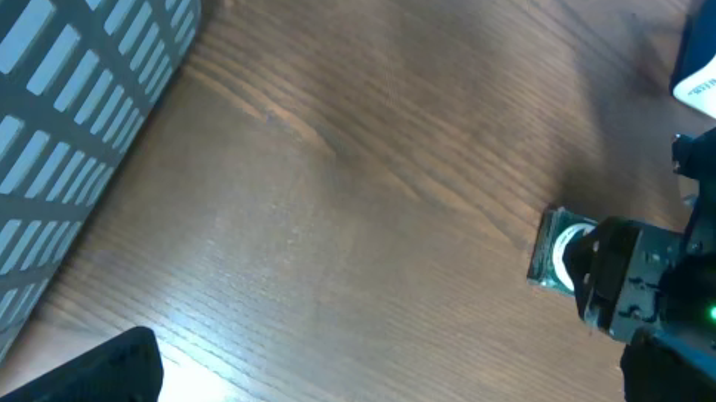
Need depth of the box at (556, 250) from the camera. Its depth is about 0.375 m.
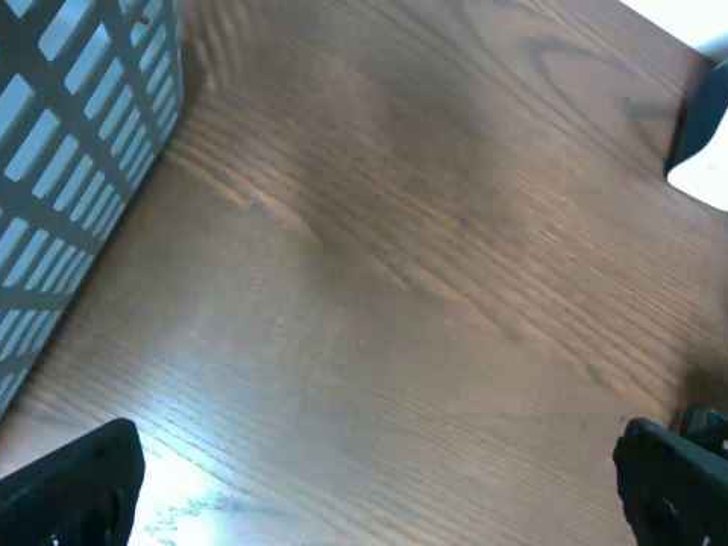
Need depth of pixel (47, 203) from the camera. Its depth is about 0.200 m.
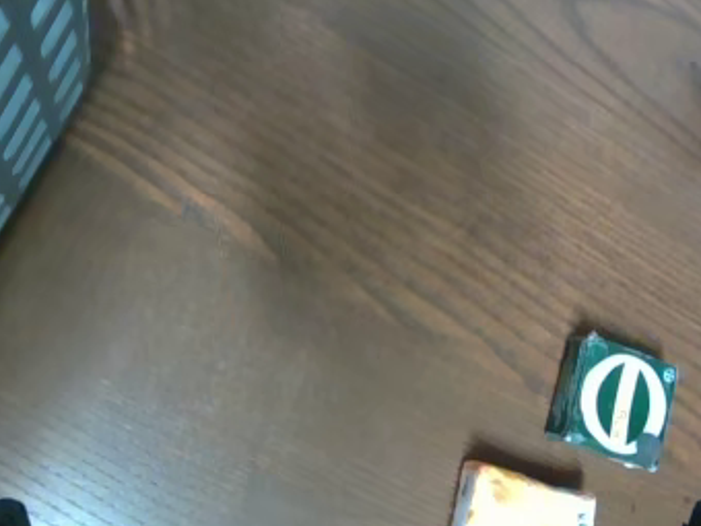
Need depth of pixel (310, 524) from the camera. Its depth is about 0.348 m.
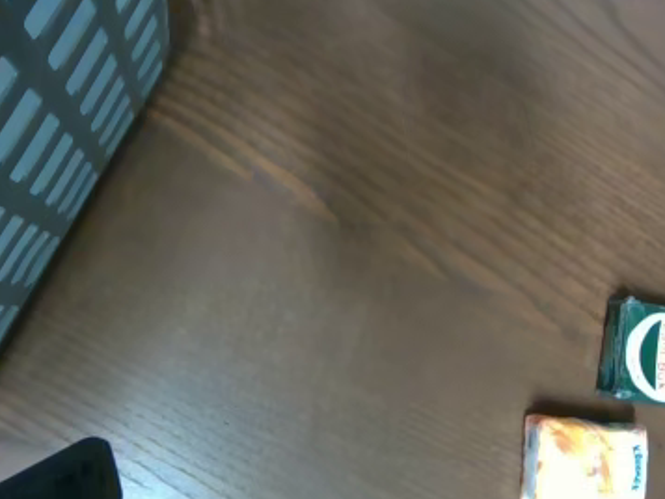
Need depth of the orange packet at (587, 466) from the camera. Its depth is about 0.336 m.
